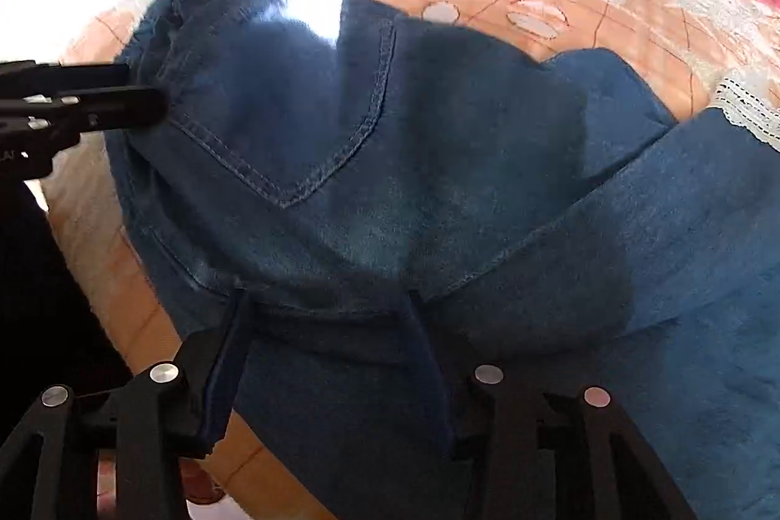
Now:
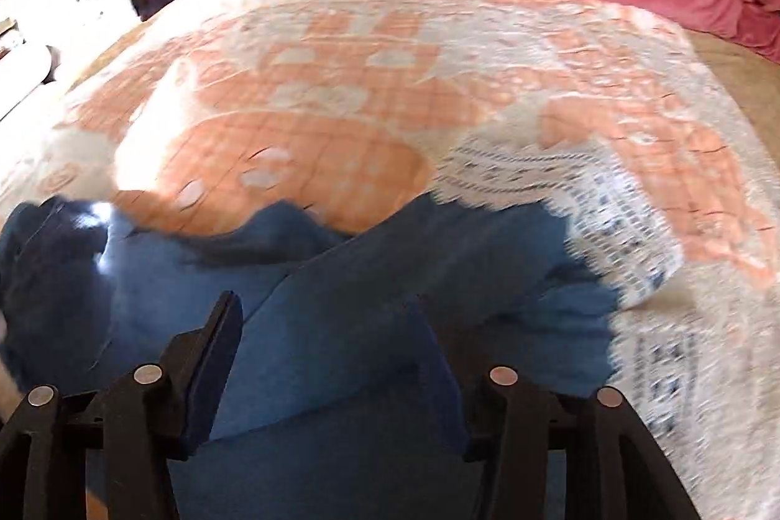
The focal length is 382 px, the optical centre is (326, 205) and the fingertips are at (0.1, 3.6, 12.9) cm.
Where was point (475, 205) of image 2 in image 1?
[761, 140]
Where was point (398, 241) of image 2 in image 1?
[736, 147]
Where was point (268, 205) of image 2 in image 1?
[579, 50]
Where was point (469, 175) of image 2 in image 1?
[745, 110]
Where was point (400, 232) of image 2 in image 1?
[725, 134]
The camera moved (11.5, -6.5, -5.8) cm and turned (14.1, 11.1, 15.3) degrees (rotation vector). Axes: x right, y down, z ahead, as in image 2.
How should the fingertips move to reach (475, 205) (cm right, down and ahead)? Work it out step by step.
In image 1: (761, 140)
Lens distortion: too large to triangulate
Depth ~ 21.5 cm
Right of the camera ~ 8.9 cm
Down from the camera ~ 0.0 cm
Offset = (right, down, depth) - fingertips = (8.9, 0.0, 21.5) - (0.1, 3.6, 12.9) = (8.8, -3.6, 8.6) cm
Between the fingers? no
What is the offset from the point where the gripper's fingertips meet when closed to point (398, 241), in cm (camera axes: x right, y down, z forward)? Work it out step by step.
In image 1: (736, 147)
Lens distortion: too large to triangulate
Depth ~ 20.0 cm
Right of the camera = (x - centre x) * depth / focal length = (398 - 326) * 20.0 / 382 = 3.8 cm
Down from the camera = (y - centre y) * depth / focal length = (241 - 205) * 20.0 / 382 = 1.9 cm
Offset = (right, down, depth) - fingertips = (3.8, 1.9, 20.0) - (0.1, 3.6, 12.9) = (3.7, -1.7, 7.1) cm
Between the fingers? no
